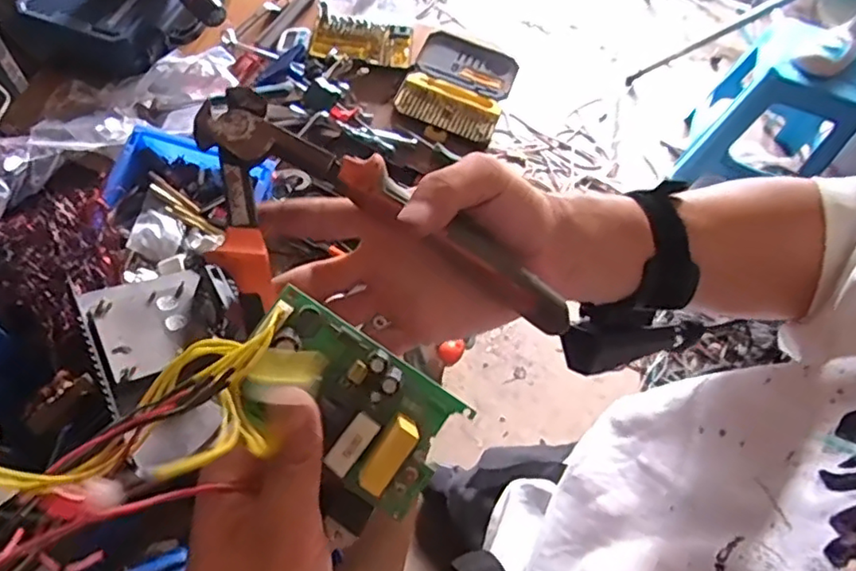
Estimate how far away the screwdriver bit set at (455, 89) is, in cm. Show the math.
Opposite edges: (404, 77), (500, 115)
Real size ≈ 19.2 cm
Size in pixels = √((500 − 404)² + (115 − 77)²) = 103 px
Focal length ≈ 600 px
Depth = focal length × real size / size in pixels = 600 × 19.2 / 103 = 111.8 cm
